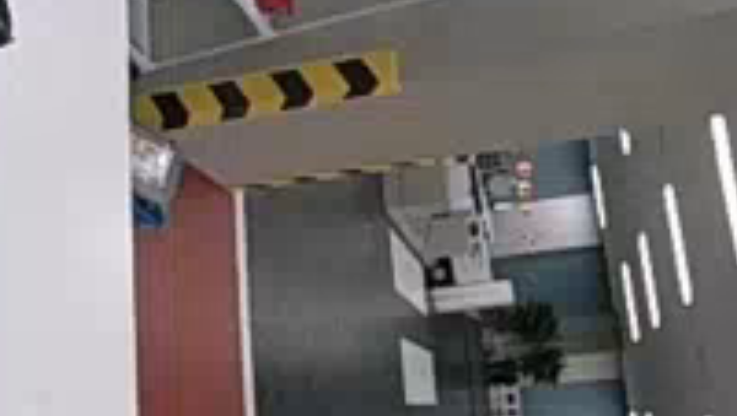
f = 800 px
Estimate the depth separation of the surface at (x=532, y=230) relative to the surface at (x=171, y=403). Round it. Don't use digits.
One thousand eighty-six centimetres.
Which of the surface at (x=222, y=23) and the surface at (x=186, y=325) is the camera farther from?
The surface at (x=186, y=325).
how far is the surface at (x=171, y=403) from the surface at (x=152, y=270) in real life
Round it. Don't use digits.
Forty-six centimetres.
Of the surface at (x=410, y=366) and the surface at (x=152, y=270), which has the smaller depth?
The surface at (x=152, y=270).
